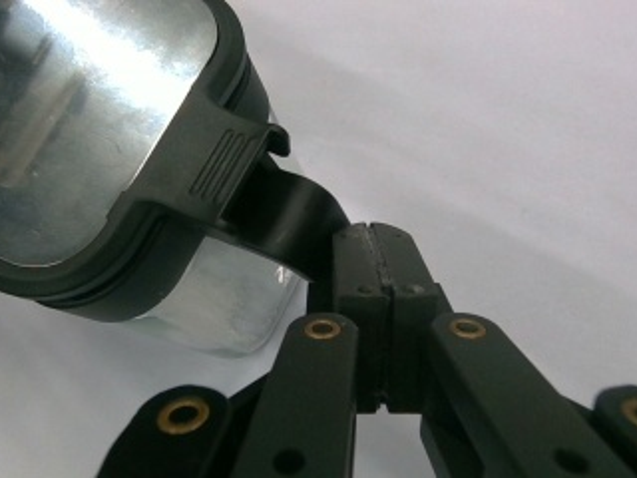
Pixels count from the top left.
how much further back is the surface at (166, 357) compared to the surface at (562, 333)
Give it in mm. Answer in JSON. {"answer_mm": 34}
how much further back is the surface at (377, 210) compared to the surface at (614, 273)
Give it in mm. Answer in JSON. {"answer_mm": 33}
From where this photo was taken, how far away is the surface at (132, 389) (mm)? Answer in JSON. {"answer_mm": 165}
Can you estimate how far the surface at (614, 273) is from the surface at (377, 210) (mm)? Answer in JSON. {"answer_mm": 83}
I'd like the distance from the camera to the surface at (572, 28). Give it in mm. Answer in JSON. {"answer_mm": 177}
what's the real distance the surface at (572, 28) to the surface at (132, 389)
Give it in mm. Answer in JSON. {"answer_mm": 229}
Where along the depth axis is the surface at (552, 74), counting from the camera (mm)? Answer in JSON. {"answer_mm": 171}
